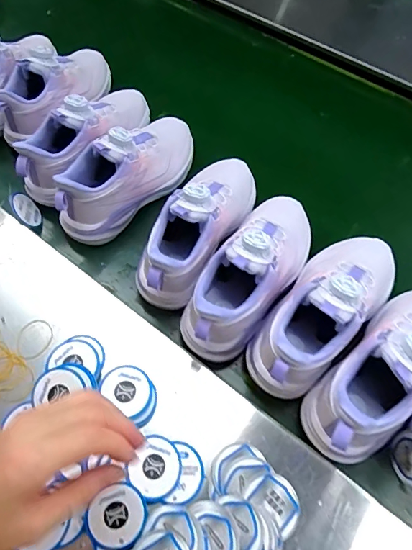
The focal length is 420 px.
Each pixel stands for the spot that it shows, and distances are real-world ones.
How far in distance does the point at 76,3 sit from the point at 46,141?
0.426 meters

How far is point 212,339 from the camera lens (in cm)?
43.9

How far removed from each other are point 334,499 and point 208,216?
11.13 inches

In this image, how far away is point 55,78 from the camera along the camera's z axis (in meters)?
0.545

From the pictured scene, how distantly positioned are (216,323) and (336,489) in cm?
17.6

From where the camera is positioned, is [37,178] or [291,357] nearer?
[291,357]

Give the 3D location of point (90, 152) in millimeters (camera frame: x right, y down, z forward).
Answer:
(-141, -149, 498)

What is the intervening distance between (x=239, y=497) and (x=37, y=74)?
0.542 m

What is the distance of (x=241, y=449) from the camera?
40.1 cm

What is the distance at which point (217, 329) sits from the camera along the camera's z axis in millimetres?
432

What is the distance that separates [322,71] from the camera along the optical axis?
70.3 centimetres

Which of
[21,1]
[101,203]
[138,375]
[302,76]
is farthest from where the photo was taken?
[21,1]

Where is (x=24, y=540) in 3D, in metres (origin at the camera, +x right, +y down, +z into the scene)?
(-0.105, 0.151, 0.258)

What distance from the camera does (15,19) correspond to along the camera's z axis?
2.380 ft

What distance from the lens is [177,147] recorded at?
0.557m

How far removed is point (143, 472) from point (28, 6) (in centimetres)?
83.5

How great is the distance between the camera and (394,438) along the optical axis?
43.5 cm

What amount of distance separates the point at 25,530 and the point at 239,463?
192mm

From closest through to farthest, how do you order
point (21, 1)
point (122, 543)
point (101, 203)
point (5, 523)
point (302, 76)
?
point (5, 523) < point (122, 543) < point (101, 203) < point (302, 76) < point (21, 1)

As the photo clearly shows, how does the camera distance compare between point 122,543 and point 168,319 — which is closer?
point 122,543

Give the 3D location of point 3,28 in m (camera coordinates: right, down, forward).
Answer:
(-0.371, -0.451, 0.724)

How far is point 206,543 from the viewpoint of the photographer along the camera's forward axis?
366 millimetres
